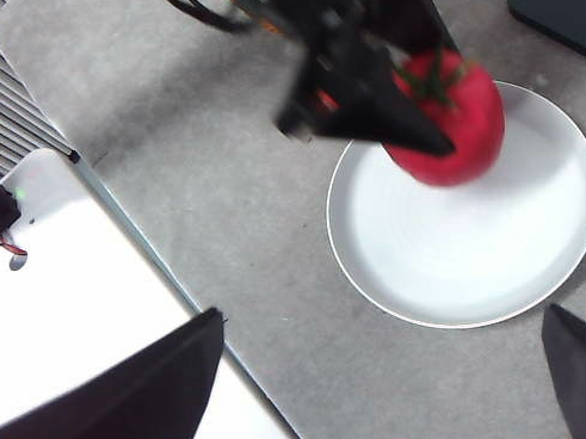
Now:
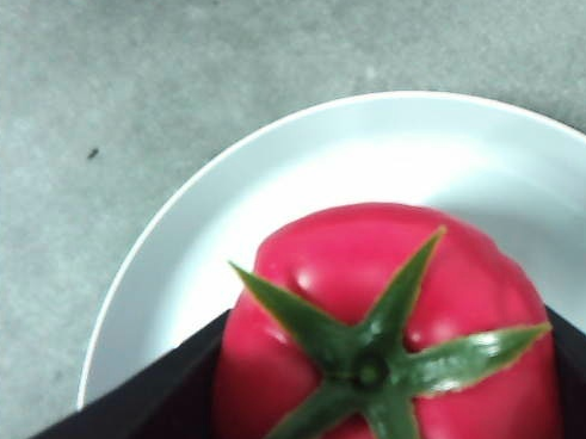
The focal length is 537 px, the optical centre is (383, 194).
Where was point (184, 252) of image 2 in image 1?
[359, 159]
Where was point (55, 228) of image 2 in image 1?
[296, 170]
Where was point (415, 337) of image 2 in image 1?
[455, 113]
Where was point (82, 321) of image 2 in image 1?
[313, 202]
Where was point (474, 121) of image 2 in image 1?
hidden
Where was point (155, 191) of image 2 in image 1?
[340, 147]
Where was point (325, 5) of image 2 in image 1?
hidden
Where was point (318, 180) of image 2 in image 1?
hidden
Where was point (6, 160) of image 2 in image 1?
[268, 149]
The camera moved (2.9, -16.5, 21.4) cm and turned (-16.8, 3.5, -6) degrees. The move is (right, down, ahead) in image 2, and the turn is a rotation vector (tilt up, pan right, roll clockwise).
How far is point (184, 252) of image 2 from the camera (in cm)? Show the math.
In image 1: (359, 159)
Lens distortion: small
Without the rotation = (359, 159) rotated by (16.8, -3.5, 6) degrees = (336, -12)
Disparity in y = -12 - 252 = -264 px
Pixels from centre = -12 - 194 = -206 px
Depth = (focal length × move down - pixels from centre × move ahead) / disparity = (537 × (-16.5) - (-206) × 21.4) / (-264) = (-8860.5 - (-4408.4)) / (-264) = -4452.1 / (-264) = 16.9 cm
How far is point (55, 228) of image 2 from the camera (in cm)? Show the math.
In image 1: (296, 170)
Lens distortion: small
Without the rotation = (296, 170) rotated by (16.8, -3.5, 6) degrees = (267, -8)
Disparity in y = -8 - 228 = -236 px
Pixels from centre = -8 - 194 = -202 px
Depth = (focal length × move down - pixels from centre × move ahead) / disparity = (537 × (-16.5) - (-202) × 21.4) / (-236) = (-8860.5 - (-4322.8)) / (-236) = -4537.7 / (-236) = 19.2 cm
